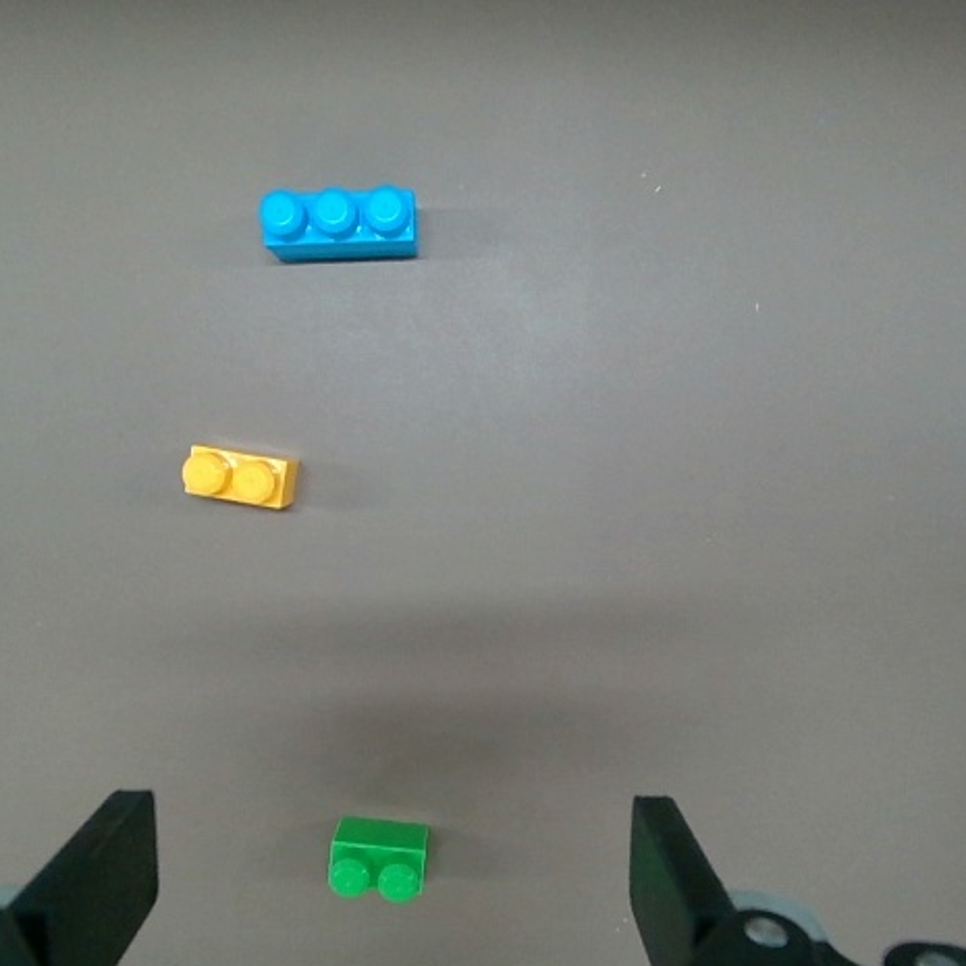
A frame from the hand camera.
Relative to the jaws and in their own frame, the yellow block is 12.7 cm left, 5.2 cm up and 34.7 cm forward.
